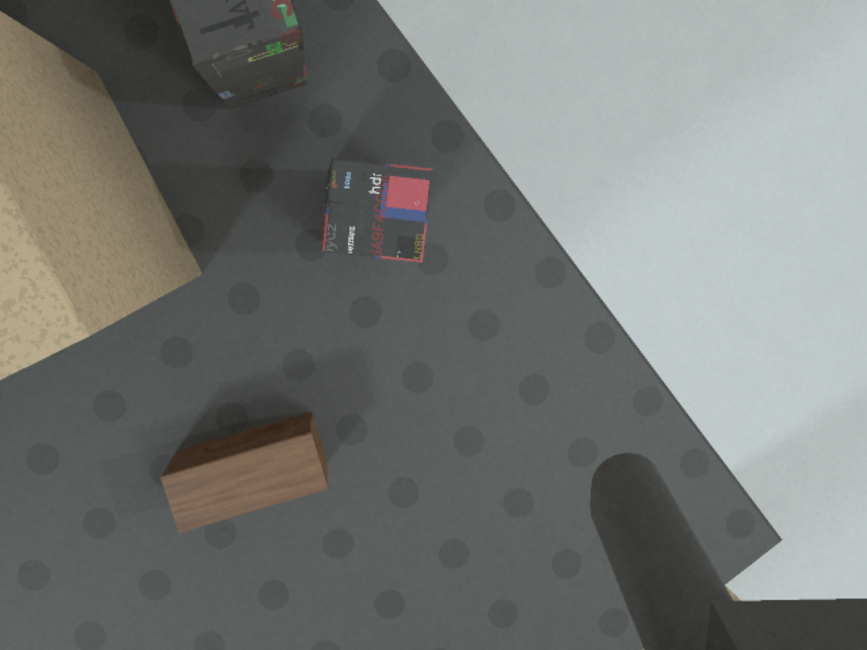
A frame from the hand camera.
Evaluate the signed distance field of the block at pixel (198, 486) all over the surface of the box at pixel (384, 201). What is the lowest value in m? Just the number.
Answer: 0.08
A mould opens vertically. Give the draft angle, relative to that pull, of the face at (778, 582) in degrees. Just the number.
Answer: 90
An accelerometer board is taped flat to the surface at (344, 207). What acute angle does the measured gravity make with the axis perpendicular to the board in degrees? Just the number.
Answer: 0
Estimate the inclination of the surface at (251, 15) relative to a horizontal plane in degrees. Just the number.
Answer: 0
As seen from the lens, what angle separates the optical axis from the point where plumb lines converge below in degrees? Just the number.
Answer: 10
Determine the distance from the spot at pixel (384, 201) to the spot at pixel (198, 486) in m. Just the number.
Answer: 0.16
